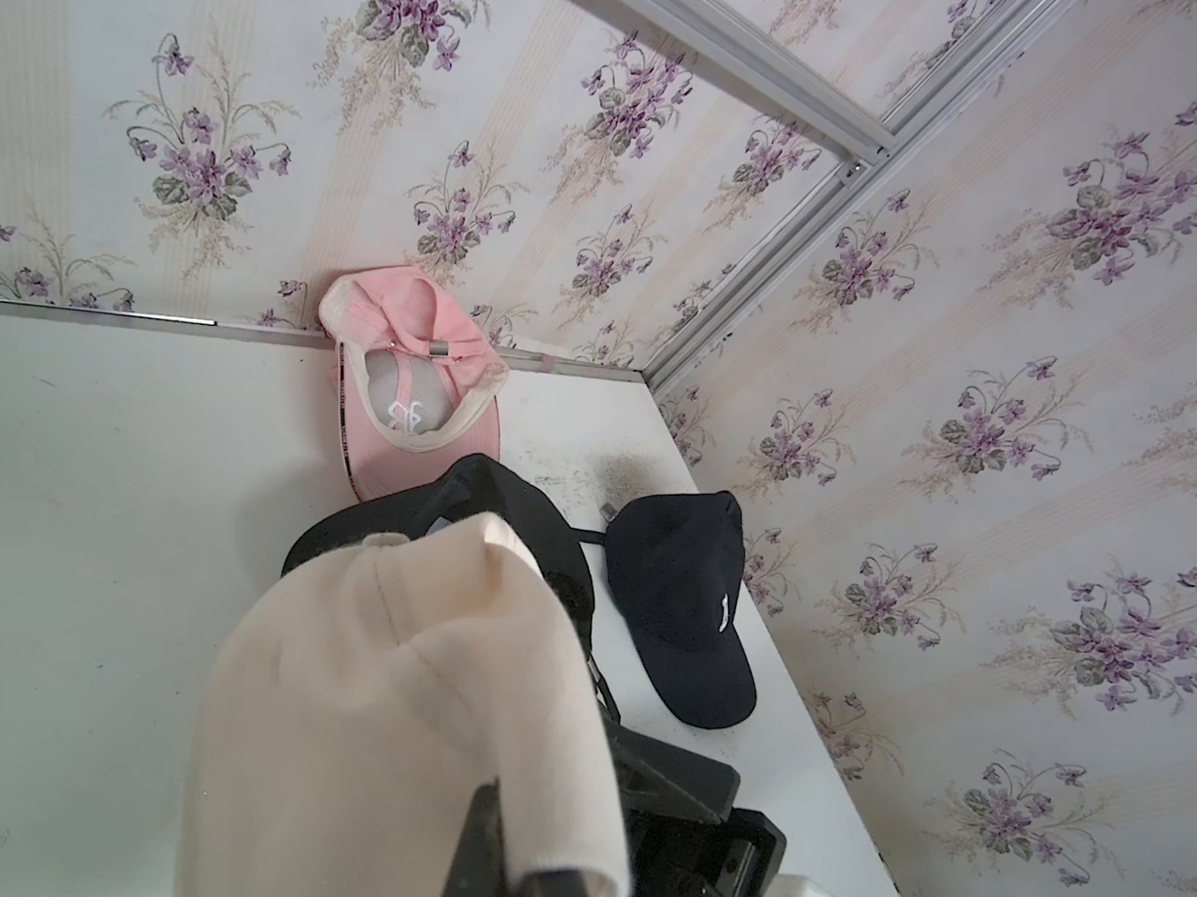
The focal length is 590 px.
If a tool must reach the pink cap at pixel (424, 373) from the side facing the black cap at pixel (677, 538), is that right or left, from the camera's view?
right
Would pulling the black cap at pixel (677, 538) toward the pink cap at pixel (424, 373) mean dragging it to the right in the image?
no
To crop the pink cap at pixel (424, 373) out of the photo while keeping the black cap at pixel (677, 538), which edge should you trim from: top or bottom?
top
